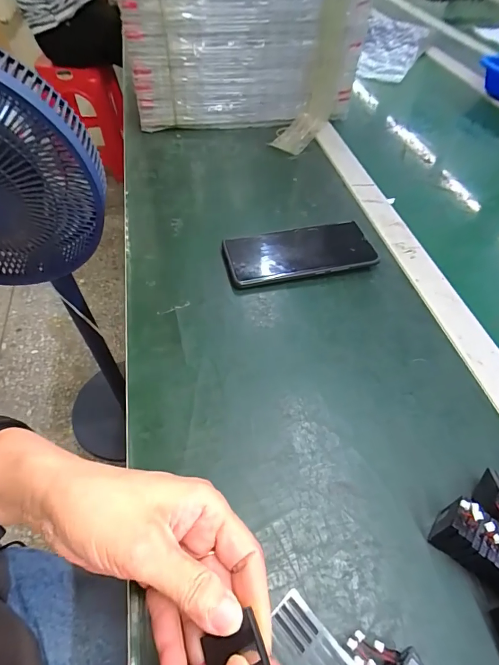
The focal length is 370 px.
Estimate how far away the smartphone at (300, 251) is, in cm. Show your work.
Opposite edges: (226, 267), (372, 245)
True span parallel to the image plane ≈ 16.6 cm
Span in pixels = √((372 - 226)² + (267 - 245)²) = 148 px
Distance = focal length × true span / span in pixels = 370 × 16.6 / 148 = 41.5 cm
